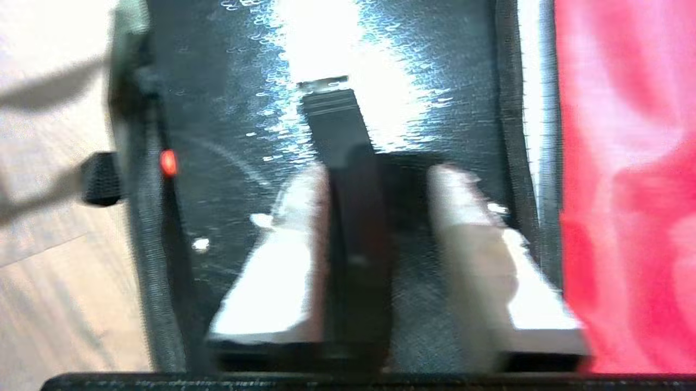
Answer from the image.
(1) Is the point at (46, 134) at less than 200 mm from the camera?
A: No B: Yes
Solution: A
(2) Camera-to-point at (84, 107) range?
A: 324 mm B: 574 mm C: 183 mm D: 1018 mm
Solution: A
(3) Estimate the camera's range to the point at (84, 140).
A: 327 mm B: 522 mm C: 833 mm
Solution: A
(4) Which of these two is further from the camera: the point at (117, 87), the point at (47, 73)?
A: the point at (47, 73) B: the point at (117, 87)
Solution: A
